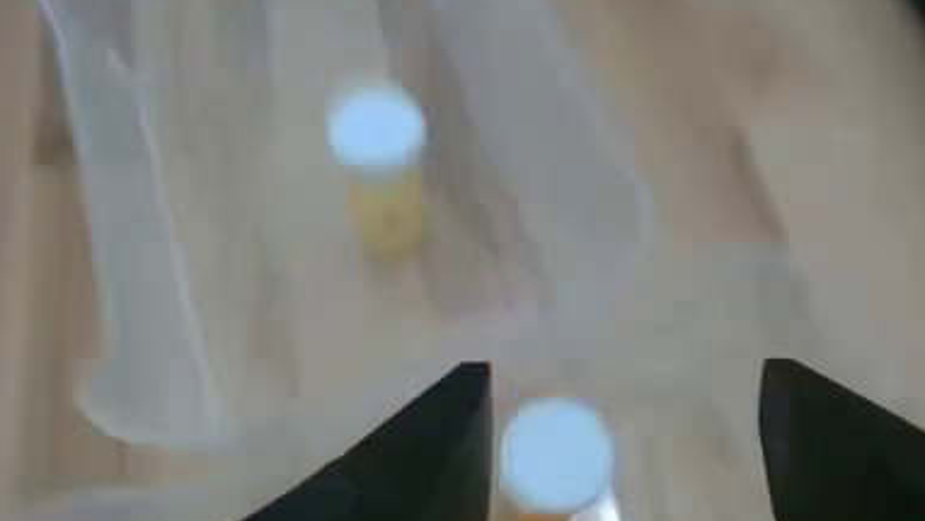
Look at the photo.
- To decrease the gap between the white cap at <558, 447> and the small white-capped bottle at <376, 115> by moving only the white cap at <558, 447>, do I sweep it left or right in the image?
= left
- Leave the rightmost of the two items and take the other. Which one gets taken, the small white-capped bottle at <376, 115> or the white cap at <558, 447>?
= the small white-capped bottle
